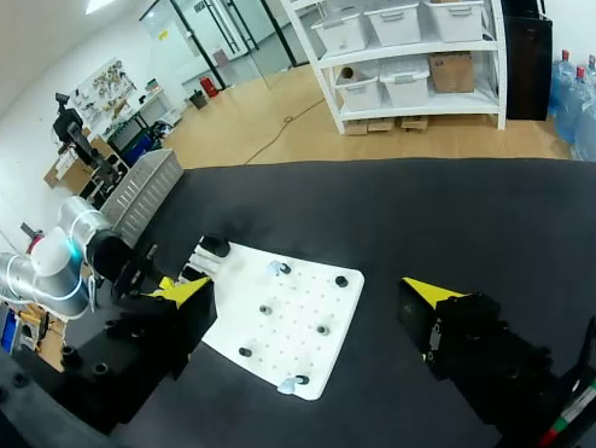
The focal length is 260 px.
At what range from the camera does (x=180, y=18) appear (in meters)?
2.826

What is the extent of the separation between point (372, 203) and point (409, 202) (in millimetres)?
53

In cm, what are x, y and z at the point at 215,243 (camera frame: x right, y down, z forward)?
(-13.0, 3.2, 38.8)

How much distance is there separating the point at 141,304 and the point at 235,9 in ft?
10.932

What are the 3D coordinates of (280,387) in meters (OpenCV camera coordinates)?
(-0.020, 0.160, 0.212)

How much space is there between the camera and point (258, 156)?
6.712ft

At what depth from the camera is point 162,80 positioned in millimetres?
3600

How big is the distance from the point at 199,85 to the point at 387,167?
15.665 feet

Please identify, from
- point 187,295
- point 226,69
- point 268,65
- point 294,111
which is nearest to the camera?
point 187,295

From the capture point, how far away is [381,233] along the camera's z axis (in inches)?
12.17

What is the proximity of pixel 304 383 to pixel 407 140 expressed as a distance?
5.117 feet

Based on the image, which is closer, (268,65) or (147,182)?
(147,182)

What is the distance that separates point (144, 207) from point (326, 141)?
4.839 feet

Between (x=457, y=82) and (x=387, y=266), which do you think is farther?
(x=457, y=82)

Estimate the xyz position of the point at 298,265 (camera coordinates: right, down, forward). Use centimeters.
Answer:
(0.0, 5.3, 33.0)

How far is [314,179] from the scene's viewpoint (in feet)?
1.392

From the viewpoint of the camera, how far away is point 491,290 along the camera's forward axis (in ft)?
0.675

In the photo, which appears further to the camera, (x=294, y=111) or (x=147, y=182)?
(x=294, y=111)

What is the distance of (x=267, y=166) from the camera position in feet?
1.663

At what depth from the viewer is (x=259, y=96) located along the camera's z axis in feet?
9.769

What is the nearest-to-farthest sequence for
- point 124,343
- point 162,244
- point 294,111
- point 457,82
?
point 124,343 → point 162,244 → point 457,82 → point 294,111

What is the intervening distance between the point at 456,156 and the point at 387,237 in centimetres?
125.9

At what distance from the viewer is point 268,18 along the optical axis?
102.53 inches
